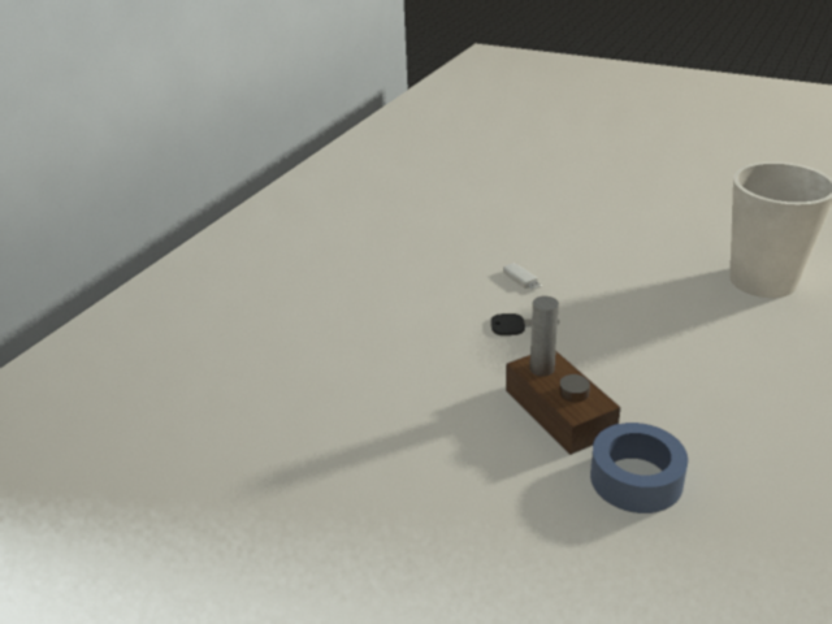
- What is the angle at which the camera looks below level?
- 34°
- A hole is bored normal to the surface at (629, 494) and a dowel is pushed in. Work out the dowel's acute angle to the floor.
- 0°
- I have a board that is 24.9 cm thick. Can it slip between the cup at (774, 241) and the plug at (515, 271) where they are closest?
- nope
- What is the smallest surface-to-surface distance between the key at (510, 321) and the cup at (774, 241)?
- 13.4 cm
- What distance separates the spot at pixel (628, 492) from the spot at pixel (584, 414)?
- 5.4 cm
